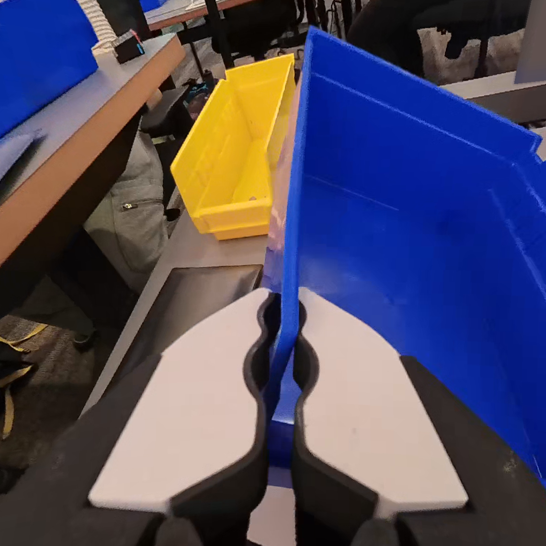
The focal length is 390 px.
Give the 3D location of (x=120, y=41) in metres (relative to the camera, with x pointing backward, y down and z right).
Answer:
(-0.595, -0.316, -0.213)

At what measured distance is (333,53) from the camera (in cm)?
30.7

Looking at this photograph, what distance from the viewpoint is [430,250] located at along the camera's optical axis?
34.0cm

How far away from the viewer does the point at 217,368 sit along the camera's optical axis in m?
0.089

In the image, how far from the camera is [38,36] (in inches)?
20.77

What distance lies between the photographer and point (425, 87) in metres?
0.317

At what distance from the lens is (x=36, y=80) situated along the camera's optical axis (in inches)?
20.83

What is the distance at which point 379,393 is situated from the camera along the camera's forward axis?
80 mm

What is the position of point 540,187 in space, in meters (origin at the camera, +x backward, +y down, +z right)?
(-0.292, -0.060, 0.199)

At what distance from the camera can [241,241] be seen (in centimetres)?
47.4

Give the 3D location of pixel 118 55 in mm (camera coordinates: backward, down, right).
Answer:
(-598, -299, -218)

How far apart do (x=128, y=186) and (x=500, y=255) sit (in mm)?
885

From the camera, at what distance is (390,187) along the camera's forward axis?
36.2 cm
